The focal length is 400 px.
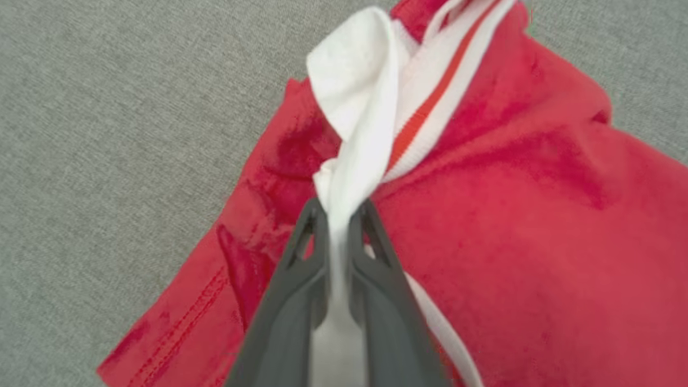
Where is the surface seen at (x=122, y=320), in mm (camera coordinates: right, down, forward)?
(-85, 49, 152)

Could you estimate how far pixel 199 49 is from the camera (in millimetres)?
167

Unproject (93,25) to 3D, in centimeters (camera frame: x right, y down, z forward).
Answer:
(-11.2, -7.5, 16.9)

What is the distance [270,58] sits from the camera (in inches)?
6.57

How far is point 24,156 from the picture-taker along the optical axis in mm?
160

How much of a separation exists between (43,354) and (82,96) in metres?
0.106

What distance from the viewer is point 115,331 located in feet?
0.498

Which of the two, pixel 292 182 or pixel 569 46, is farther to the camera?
pixel 569 46

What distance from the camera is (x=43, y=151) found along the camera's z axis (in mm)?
160

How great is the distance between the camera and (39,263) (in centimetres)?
15.5

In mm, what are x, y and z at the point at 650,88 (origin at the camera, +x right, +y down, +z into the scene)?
(129, -44, 172)

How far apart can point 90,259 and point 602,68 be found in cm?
22.5

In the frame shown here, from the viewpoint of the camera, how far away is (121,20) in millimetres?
169

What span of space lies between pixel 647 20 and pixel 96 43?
0.245m

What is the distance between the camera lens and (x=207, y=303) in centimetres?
13.9

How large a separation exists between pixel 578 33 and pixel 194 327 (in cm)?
19.5

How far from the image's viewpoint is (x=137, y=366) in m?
0.134

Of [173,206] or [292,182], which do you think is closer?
[292,182]

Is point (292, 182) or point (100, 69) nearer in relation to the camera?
point (292, 182)

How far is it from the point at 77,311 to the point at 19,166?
0.066m

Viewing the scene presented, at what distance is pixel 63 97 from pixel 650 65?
252 mm
